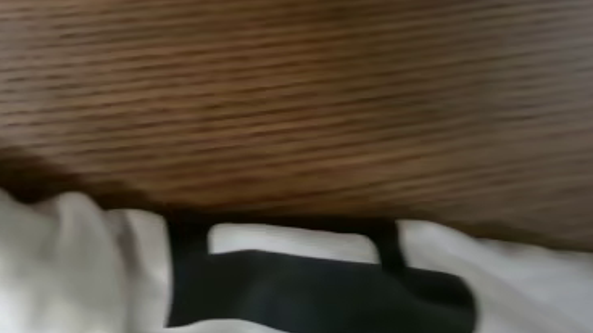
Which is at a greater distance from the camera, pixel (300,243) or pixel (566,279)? pixel (566,279)
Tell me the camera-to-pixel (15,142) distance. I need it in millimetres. 125
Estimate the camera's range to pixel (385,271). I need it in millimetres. 140
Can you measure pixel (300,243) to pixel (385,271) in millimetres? 24
